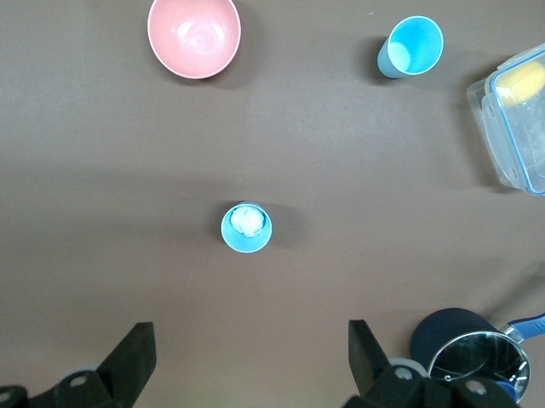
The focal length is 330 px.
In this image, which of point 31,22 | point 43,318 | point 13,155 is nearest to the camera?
point 31,22

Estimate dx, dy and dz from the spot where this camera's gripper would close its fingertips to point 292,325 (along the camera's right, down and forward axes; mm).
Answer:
(44, 166, 454)

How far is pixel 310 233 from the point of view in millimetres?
584

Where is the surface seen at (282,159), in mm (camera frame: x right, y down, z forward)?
(13, -78, 559)

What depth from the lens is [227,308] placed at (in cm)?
61.1

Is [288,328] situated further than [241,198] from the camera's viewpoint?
Yes

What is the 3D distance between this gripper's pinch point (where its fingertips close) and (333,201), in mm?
430

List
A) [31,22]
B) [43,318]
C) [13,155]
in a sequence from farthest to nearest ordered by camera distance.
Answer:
[43,318], [13,155], [31,22]

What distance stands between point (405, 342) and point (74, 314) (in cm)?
62.8

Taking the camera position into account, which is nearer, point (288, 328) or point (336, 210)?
point (336, 210)

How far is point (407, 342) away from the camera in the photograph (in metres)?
0.63

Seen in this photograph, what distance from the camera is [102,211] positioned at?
57.3cm

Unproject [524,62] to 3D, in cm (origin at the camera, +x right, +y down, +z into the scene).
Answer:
(36.1, -20.8, 47.3)

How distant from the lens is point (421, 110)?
1.788ft

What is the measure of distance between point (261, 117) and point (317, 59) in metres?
0.13

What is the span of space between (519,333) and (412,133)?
0.38 meters

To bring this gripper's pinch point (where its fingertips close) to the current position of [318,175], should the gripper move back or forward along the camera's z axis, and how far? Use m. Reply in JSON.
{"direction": "forward", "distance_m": 0.401}

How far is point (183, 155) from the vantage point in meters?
0.56

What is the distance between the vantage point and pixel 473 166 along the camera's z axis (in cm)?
56.2

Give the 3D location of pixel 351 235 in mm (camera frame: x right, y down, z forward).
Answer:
(136, 53, 585)

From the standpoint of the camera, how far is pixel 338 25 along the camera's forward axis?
520 millimetres

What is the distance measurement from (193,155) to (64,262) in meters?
0.31

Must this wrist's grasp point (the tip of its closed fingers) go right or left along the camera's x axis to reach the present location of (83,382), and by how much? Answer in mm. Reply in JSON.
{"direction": "left", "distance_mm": 49}

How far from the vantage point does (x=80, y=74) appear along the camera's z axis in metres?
0.53

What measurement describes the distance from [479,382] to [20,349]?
31.07 inches

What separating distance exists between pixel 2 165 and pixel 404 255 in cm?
71.6
